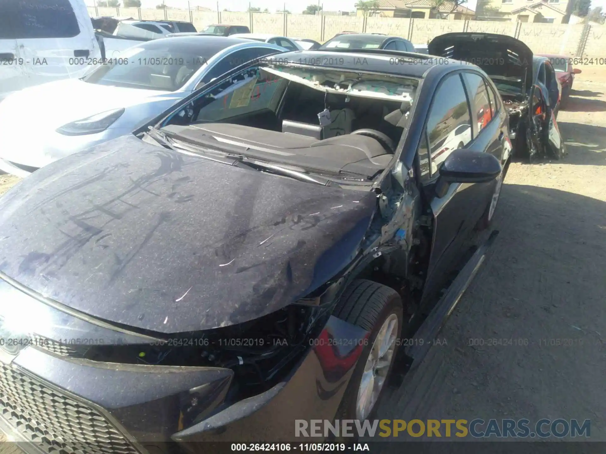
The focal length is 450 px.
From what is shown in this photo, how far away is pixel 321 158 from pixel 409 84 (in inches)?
31.9

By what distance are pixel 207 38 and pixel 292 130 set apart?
3809 mm

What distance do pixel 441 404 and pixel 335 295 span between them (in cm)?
117

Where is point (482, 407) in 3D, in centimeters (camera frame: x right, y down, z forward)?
(101, 102, 252)

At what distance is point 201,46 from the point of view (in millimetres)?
5910

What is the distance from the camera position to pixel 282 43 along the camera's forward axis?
11.2m

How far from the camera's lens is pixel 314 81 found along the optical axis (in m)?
3.28

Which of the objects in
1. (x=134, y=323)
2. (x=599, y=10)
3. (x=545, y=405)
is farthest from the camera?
(x=599, y=10)

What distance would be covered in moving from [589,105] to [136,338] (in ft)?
47.6

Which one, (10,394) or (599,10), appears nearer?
(10,394)

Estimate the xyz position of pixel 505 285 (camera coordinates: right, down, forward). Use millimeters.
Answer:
(1666, 483, 3684)

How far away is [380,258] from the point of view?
2.32 metres

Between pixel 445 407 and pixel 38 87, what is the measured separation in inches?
225

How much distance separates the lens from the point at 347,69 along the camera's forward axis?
3.04 m

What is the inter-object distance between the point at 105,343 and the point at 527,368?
2496 millimetres

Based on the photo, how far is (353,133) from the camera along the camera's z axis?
3070 millimetres

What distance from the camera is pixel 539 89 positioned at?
21.5ft

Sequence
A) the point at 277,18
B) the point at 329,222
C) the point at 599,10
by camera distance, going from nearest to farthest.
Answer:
the point at 329,222 → the point at 277,18 → the point at 599,10

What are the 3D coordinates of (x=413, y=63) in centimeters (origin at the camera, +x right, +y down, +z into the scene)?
(76, -112, 306)

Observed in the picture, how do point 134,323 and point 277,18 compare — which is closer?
point 134,323

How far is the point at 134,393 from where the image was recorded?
1.47 meters

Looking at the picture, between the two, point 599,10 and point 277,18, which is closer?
point 277,18

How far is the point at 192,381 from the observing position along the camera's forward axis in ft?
4.93
